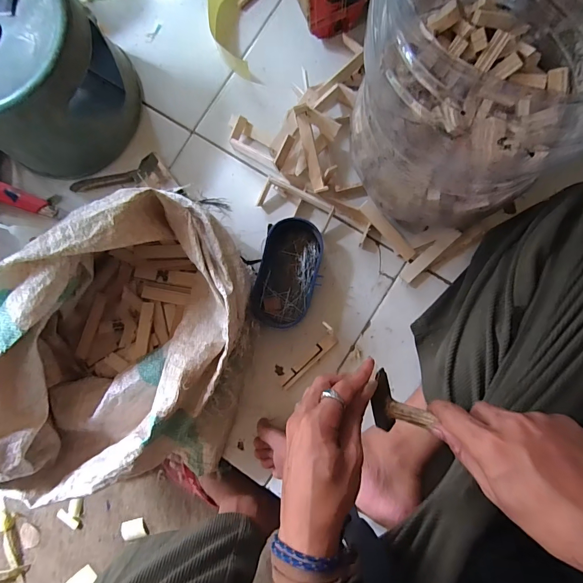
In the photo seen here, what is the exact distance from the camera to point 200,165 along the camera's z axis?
0.587 m

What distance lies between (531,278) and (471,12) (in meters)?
0.310

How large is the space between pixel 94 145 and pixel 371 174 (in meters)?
0.427

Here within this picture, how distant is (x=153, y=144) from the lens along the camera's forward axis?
584mm

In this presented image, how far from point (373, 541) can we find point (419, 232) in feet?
1.302

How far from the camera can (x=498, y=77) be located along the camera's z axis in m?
0.417

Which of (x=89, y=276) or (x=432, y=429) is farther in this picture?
(x=89, y=276)

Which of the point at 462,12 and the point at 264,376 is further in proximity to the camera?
the point at 264,376

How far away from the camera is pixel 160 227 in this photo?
1.475ft

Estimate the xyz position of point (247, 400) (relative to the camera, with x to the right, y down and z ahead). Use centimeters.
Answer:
(-6.5, 16.3, 54.8)

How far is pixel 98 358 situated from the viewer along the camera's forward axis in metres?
0.575

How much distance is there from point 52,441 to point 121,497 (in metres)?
0.226

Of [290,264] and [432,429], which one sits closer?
[432,429]

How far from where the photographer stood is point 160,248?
56.3 centimetres

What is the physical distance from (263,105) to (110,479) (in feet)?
1.892

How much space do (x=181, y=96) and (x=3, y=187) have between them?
326mm

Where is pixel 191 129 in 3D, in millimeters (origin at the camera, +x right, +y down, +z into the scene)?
(-163, -263, 598)

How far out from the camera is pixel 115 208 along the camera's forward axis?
1.301 ft

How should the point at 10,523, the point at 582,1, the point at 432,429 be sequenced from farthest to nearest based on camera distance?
the point at 10,523, the point at 582,1, the point at 432,429

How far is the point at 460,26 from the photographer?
40.7cm

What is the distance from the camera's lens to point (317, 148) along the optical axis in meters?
0.554

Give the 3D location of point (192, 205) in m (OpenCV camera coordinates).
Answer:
(-0.127, -0.109, 0.470)

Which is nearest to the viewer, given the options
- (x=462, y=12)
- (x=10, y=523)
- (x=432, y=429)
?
(x=432, y=429)
